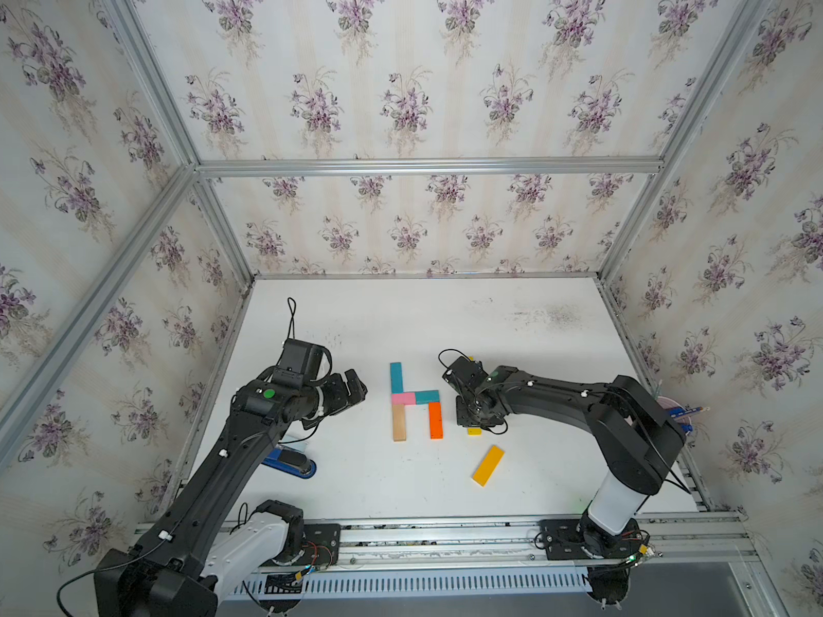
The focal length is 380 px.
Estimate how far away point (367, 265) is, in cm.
124.2
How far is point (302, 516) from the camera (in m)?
0.695
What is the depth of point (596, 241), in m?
1.189
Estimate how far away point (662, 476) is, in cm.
46.6
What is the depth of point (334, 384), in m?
0.695
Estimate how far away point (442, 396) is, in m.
0.954
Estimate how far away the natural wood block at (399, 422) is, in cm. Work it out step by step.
Real size ~ 9.1 cm
Edge pixels: (399, 403), (399, 441)
Size in the image = 441 - 403 = 38 px
Depth = focal length * real size / size in the image = 380 * 9.1 / 38 = 91.0 cm
